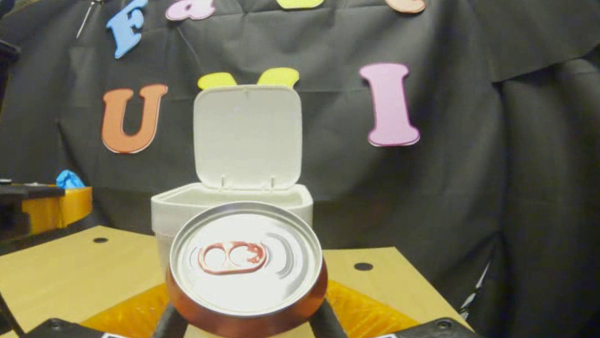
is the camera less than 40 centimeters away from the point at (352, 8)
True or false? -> false
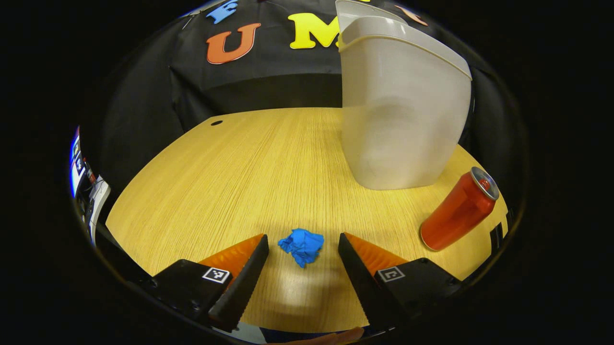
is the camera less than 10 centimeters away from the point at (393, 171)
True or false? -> false
